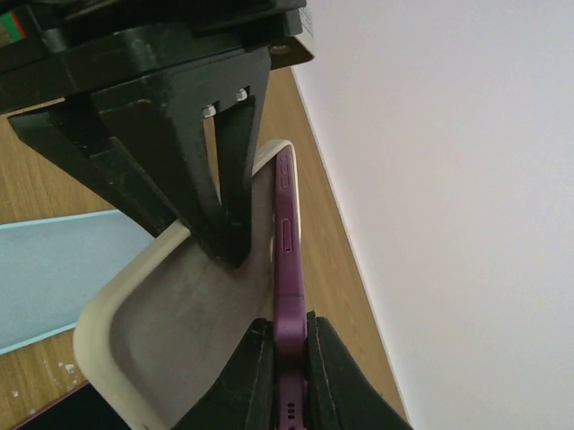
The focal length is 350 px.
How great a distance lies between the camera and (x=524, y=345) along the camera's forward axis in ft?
1.42

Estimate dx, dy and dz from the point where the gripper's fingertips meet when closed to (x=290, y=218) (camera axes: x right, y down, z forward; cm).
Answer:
(0.0, -3.2, 2.4)

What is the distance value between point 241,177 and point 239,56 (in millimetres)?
41

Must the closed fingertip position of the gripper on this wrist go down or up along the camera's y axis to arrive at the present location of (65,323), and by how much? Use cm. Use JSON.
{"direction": "down", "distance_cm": 3.9}

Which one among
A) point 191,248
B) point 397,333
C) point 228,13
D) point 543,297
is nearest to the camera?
point 228,13

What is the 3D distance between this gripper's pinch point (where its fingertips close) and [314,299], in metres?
0.35

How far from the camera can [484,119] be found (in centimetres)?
42.4

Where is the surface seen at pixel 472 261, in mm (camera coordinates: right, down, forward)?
(241, 59, 457)

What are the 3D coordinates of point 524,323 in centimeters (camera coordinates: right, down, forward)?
(29.2, 13.3, 43.0)

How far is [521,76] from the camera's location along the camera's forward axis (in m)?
0.40

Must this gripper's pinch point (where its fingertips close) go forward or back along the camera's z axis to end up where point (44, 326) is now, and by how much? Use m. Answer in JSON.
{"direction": "forward", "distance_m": 0.127}

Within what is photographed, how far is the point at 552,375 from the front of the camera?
0.42 m

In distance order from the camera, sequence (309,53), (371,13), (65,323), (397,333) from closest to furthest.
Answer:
(309,53) → (65,323) → (371,13) → (397,333)

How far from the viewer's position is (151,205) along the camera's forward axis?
11.1 cm

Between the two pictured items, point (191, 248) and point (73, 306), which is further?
point (73, 306)

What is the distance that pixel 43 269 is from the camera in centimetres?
23.1

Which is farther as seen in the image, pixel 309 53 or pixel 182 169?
pixel 309 53

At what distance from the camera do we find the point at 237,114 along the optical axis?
12.5 cm

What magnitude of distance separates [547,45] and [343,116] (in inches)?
10.13

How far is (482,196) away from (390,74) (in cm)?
20.7

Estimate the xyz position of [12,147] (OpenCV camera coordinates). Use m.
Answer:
(-0.193, -0.048, 0.242)

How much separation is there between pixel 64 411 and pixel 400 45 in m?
0.53

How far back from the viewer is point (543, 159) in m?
0.39

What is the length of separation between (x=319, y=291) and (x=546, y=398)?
30.6 cm

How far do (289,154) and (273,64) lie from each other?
47 millimetres

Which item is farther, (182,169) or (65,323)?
(65,323)

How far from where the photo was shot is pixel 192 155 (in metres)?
0.09
